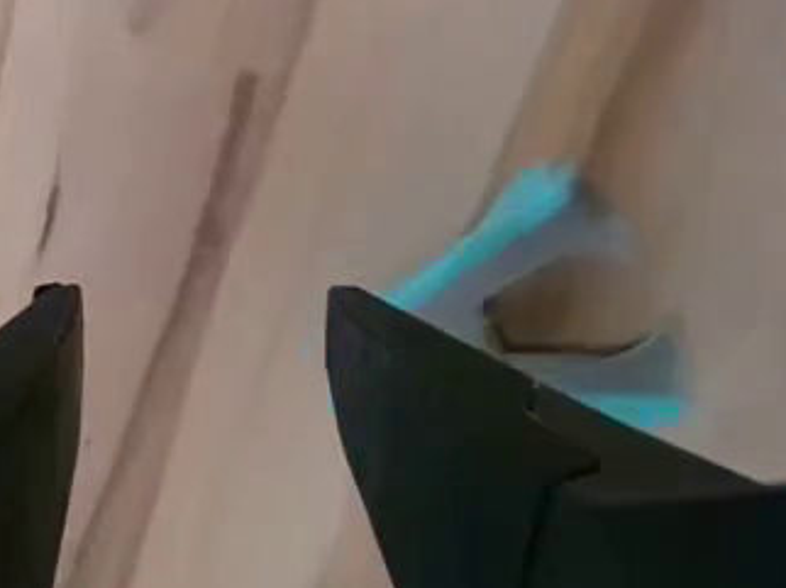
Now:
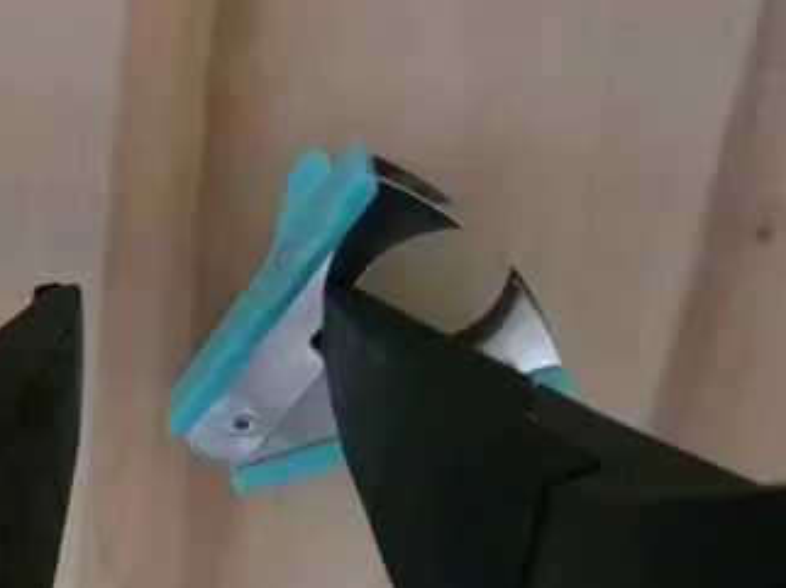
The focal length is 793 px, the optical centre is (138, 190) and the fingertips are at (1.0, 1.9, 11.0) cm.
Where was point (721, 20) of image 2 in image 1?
out of view
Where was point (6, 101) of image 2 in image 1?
[427, 77]
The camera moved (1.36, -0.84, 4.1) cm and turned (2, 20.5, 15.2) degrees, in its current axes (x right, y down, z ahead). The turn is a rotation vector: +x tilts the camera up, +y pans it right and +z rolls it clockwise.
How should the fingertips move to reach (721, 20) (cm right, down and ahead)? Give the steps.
Match in image 1: out of view, so can't triangulate
Depth by eye ≈ 11.9 cm
Right of the camera ≈ 8.9 cm
Down from the camera ≈ -2.6 cm
From the fingertips = (right, down, depth) − fingertips = (8.9, -2.6, 11.9) − (1.0, 1.9, 11.0) = (7.9, -4.5, 0.9) cm
Between the fingers? no
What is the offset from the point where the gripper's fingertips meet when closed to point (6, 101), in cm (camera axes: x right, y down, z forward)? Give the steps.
Match in image 1: (427, 77)
Lens distortion: small
With the camera's turn undone = (427, 77) rotated by (-2, -20.5, -15.2) degrees = (101, 79)
Disparity in x = 101 − 6 = 95 px
Pixels from centre = 101 − 138 = -37 px
Depth = (focal length × move right − pixels from centre × move ahead) / disparity = (793 × 1.36 − (-37) × 4.1) / 95 = (1078.48 − (-151.7)) / 95 = 1230.18 / 95 = 12.9 cm
Right of the camera = (x − centre x) × depth / focal length = (6 − 138) × 12.9 / 793 = -2.1 cm
Down from the camera = (y − centre y) × depth / focal length = (101 − 190) × 12.9 / 793 = -1.4 cm
From the fingertips = (right, down, depth) − fingertips = (-2.1, -1.4, 12.9) − (1.0, 1.9, 11.0) = (-3.1, -3.3, 1.9) cm
Between the fingers? no
